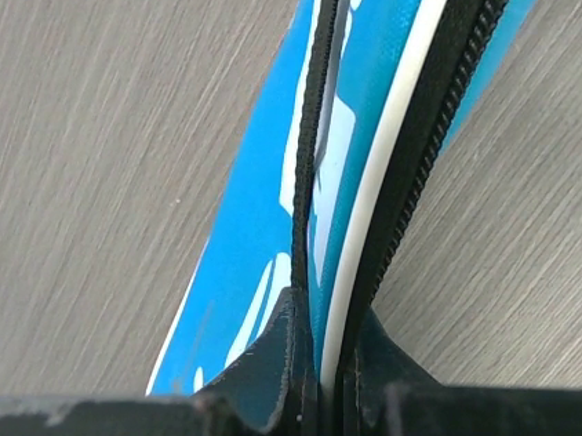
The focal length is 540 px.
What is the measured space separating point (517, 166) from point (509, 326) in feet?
0.29

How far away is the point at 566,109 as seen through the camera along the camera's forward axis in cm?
26.2

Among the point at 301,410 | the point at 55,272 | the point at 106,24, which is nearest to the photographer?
the point at 301,410

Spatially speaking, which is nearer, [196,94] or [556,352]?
[556,352]

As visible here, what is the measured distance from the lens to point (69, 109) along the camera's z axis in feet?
1.40

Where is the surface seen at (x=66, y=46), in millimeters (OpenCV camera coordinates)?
(-165, -127, 419)

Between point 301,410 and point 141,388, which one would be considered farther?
point 141,388

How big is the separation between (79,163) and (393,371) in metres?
0.39

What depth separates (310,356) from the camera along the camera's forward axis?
9.7 centimetres

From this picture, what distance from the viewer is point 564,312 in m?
0.27

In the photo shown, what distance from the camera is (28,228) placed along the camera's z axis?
0.46 meters

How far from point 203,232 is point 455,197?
6.86 inches

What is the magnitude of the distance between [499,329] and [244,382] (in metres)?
0.24

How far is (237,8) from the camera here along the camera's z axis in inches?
13.63

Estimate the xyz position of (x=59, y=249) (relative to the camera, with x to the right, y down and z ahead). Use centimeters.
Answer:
(-18.3, 2.5, 44.8)

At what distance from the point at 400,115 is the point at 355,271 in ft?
0.09

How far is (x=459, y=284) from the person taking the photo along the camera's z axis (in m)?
0.30

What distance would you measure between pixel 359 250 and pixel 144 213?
0.33m

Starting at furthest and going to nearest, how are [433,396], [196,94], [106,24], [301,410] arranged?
[106,24], [196,94], [301,410], [433,396]

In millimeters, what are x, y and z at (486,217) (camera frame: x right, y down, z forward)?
(106, 0, 287)

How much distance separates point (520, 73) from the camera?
0.27 meters

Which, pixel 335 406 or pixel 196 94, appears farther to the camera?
pixel 196 94

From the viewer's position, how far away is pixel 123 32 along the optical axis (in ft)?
1.29
